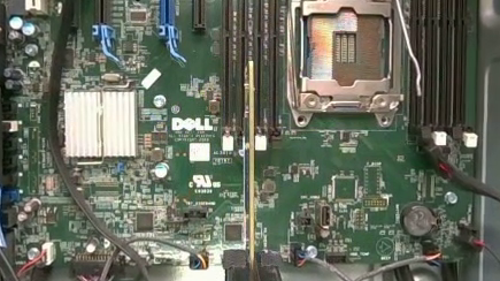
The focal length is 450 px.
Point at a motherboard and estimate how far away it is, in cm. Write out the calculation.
Pixel: (269, 47)
Opposite edges: (7, 55), (475, 55)
Size in pixels = 475 - 7 = 468 px
Actual size: about 30.8 cm
Distance = focal length * actual size / size in pixels = 450 * 30.8 / 468 = 29.6 cm
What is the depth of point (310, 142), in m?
0.300
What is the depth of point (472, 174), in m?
0.306
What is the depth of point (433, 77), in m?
0.297
